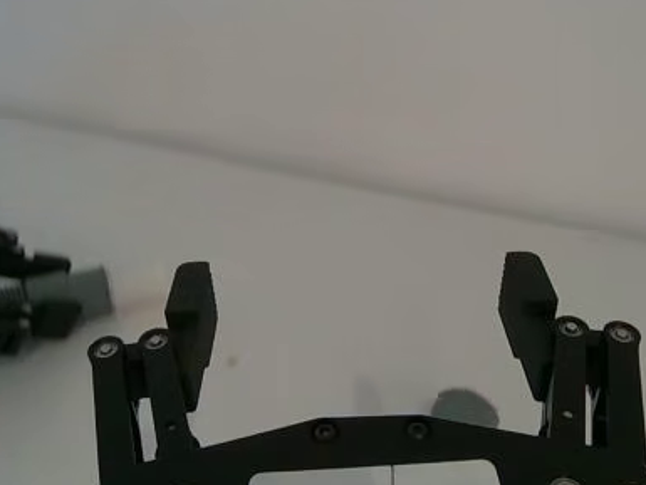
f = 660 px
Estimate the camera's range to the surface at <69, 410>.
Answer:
314 mm
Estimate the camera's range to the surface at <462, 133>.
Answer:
425 mm
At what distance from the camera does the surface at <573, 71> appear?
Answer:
382 mm
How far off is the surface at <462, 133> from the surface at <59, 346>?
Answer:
270 mm
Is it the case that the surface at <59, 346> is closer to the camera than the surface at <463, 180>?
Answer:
Yep
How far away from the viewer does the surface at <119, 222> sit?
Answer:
427 mm
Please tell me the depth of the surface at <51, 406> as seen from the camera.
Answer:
314 mm
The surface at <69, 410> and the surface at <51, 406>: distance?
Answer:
9 mm
